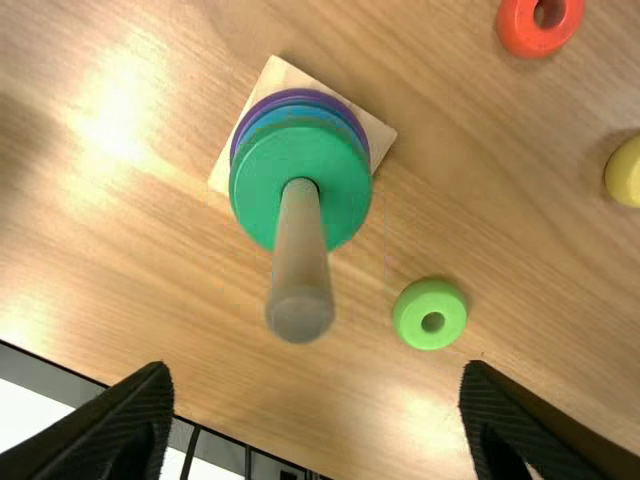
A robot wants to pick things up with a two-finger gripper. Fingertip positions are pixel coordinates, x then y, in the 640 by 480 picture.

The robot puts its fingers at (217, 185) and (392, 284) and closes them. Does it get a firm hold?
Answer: Yes

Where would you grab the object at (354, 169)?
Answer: [[193, 184], [413, 275]]

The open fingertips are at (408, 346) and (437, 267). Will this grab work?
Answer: Yes

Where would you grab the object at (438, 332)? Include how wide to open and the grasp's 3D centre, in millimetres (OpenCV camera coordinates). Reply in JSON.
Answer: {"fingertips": [[381, 332], [472, 284]], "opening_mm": 76, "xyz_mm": [84, 50, 288]}

